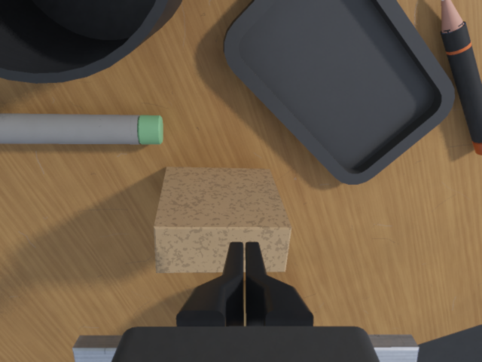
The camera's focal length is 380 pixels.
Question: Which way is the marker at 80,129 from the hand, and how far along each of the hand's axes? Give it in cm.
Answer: Left: 8.8 cm, up: 4.3 cm, forward: 6.6 cm.

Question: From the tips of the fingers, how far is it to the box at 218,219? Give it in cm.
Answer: 3.6 cm.

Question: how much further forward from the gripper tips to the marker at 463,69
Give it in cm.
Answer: 8.7 cm.

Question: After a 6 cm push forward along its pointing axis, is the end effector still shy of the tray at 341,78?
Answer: Yes.

